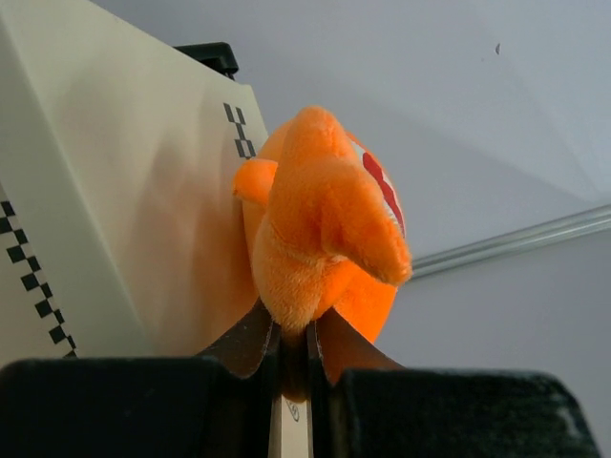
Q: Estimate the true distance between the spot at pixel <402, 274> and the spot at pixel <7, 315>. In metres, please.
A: 0.310
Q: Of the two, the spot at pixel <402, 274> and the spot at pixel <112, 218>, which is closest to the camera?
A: spot at pixel <402, 274>
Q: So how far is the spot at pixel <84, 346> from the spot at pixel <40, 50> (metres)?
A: 0.083
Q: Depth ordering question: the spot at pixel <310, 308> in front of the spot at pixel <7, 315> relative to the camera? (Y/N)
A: Y
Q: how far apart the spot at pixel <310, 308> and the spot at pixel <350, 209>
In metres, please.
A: 0.030
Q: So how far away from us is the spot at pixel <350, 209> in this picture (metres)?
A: 0.085
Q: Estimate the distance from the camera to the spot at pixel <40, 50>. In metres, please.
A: 0.097
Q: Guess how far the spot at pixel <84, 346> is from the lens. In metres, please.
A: 0.109
